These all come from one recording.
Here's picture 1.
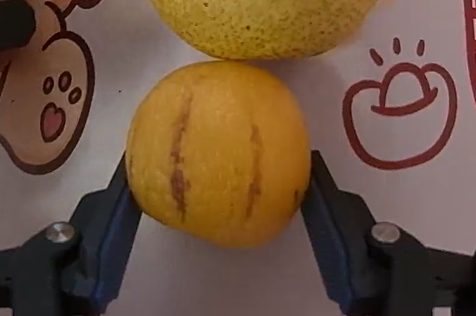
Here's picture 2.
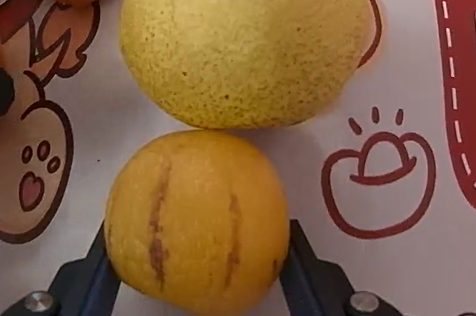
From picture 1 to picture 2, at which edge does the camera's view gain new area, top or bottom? top
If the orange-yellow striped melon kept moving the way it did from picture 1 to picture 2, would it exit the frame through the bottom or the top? the bottom
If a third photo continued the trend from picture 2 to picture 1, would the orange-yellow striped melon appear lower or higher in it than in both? higher
